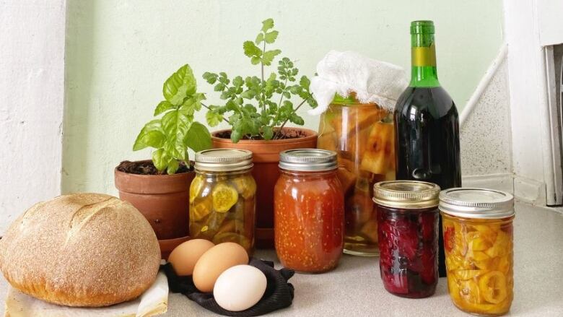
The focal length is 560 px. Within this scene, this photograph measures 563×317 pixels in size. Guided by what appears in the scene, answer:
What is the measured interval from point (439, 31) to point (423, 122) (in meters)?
0.64

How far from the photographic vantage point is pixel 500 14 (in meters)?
1.49

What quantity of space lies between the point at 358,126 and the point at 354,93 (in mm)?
62

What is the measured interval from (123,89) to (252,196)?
0.48 meters

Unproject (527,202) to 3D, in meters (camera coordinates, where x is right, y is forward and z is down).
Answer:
(0.64, 1.46, 0.11)

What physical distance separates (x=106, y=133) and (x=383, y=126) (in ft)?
2.14

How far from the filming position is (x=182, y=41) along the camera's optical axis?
1.33m

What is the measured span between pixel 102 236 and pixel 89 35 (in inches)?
25.2

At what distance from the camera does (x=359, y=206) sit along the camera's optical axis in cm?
107

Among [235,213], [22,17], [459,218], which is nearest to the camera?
[459,218]

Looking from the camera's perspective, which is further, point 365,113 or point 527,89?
point 527,89

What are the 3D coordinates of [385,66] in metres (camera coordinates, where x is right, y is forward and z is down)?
(0.20, 1.08, -0.18)

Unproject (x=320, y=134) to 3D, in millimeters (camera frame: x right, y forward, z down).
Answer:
(80, 1146, -49)

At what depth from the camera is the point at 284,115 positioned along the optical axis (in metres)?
1.14

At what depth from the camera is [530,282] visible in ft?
3.08

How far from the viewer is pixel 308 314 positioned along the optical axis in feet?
2.72

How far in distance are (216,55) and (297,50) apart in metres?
0.20

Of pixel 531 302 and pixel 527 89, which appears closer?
pixel 531 302

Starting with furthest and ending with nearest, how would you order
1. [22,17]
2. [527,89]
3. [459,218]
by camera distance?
[527,89] → [22,17] → [459,218]

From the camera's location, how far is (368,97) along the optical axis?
3.44ft

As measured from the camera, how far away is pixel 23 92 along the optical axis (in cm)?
123

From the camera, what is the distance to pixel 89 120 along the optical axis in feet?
4.26
